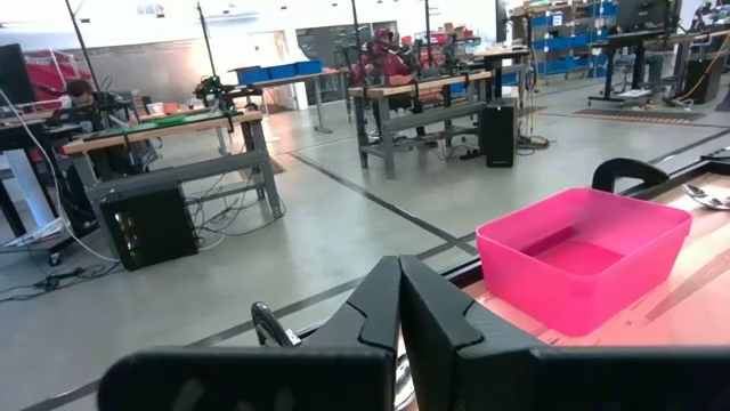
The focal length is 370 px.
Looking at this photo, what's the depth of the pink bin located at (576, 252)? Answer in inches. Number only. 17
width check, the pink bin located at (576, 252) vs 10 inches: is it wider Nope
